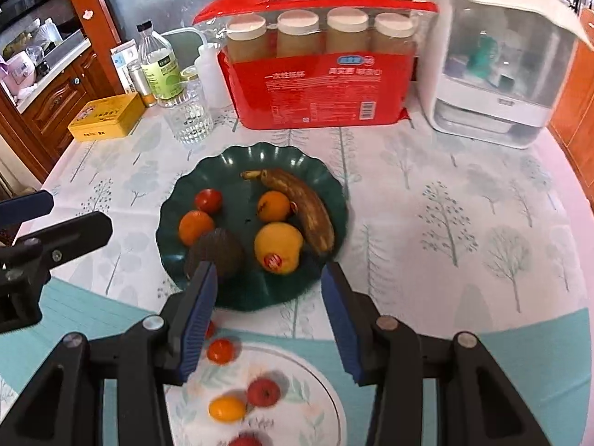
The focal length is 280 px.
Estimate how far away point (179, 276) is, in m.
0.31
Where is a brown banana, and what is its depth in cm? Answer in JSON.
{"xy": [312, 213], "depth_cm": 31.7}
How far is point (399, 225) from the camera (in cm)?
33.2
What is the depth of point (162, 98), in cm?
55.3
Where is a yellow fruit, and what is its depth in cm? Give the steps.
Pixel: (279, 243)
Endpoints: (272, 273), (282, 222)
Size in pixels = sqrt((282 - 272)^2 + (273 - 222)^2) = 52 px
Real size ≈ 5.5 cm
Depth = focal length * real size / size in pixels = 280 * 5.5 / 52 = 29.6 cm
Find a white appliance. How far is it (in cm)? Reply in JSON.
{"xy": [491, 72], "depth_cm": 30.1}
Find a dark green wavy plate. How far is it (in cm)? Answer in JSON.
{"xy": [256, 288], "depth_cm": 30.4}
